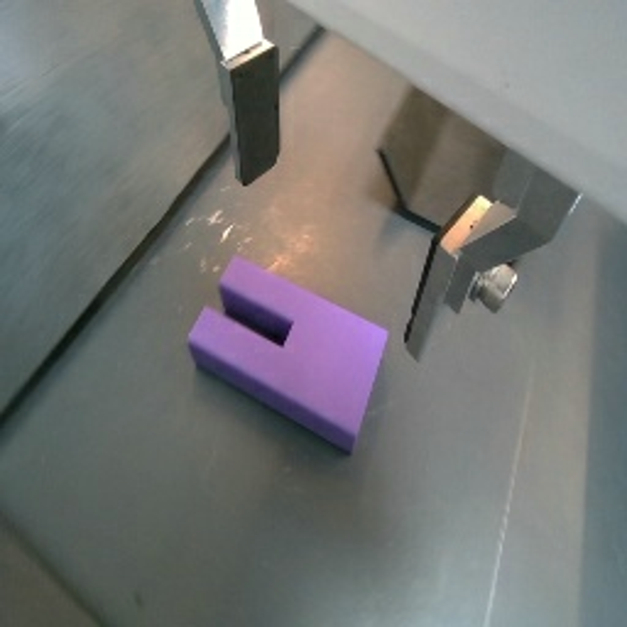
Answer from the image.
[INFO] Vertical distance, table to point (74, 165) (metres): 0.045
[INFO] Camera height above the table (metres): 0.200
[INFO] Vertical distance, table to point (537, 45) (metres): 0.171
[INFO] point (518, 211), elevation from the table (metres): 0.138
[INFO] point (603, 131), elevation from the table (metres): 0.166
